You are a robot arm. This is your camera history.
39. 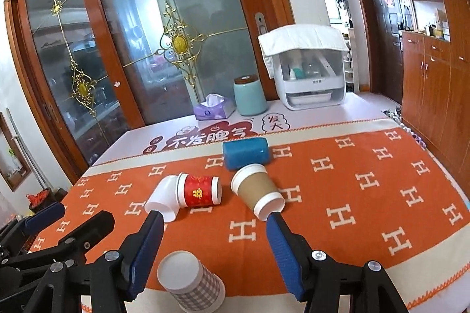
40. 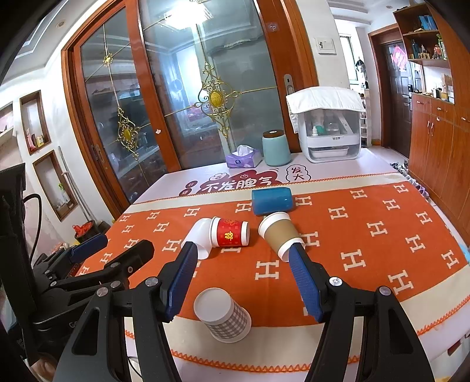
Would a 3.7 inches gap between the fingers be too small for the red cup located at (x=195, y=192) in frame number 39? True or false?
False.
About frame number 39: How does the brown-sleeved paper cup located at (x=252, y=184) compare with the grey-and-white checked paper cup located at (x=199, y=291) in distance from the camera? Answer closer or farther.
Farther.
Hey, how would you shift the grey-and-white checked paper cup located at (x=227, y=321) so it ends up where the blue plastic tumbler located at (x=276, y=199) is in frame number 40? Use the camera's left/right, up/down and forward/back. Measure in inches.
Right 4.1 inches; up 6.3 inches; forward 10.0 inches.
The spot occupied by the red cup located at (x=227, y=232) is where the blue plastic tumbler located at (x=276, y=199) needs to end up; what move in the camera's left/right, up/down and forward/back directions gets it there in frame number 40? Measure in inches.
Left 4.6 inches; down 2.8 inches; back 2.9 inches.
